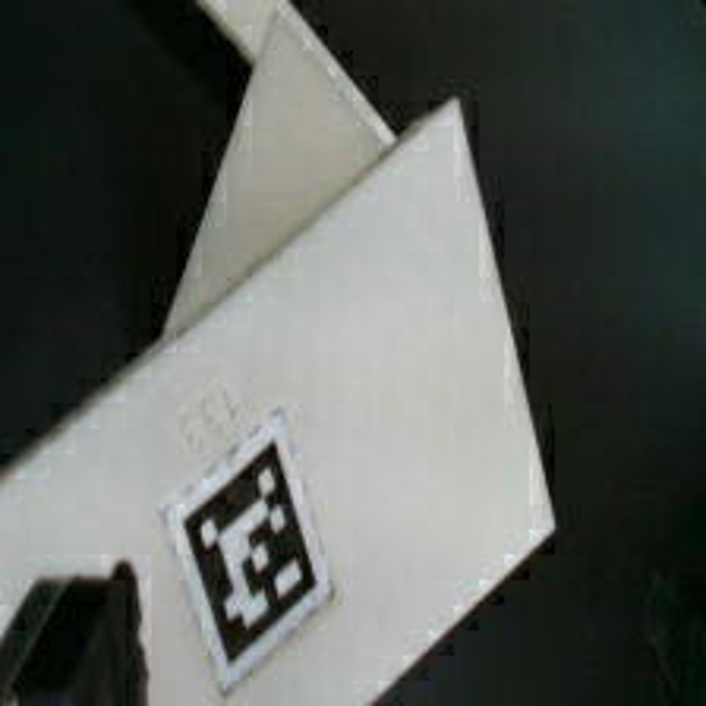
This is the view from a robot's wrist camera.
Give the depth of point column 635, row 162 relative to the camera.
Approx. 0.301 m.
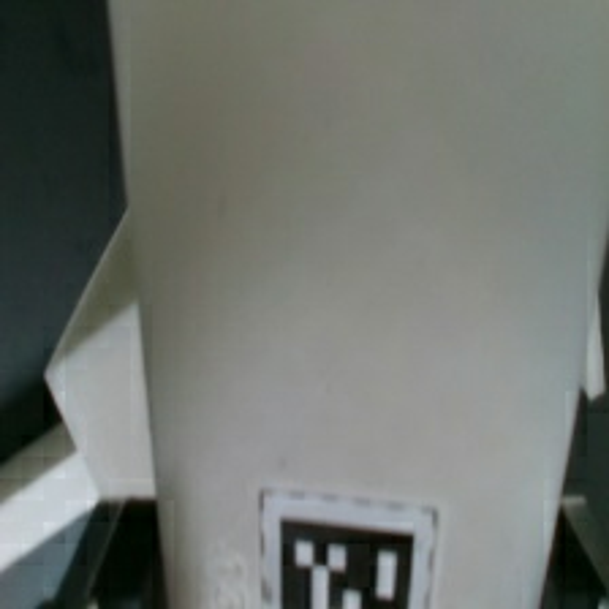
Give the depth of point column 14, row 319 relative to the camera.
Approx. 0.236 m.
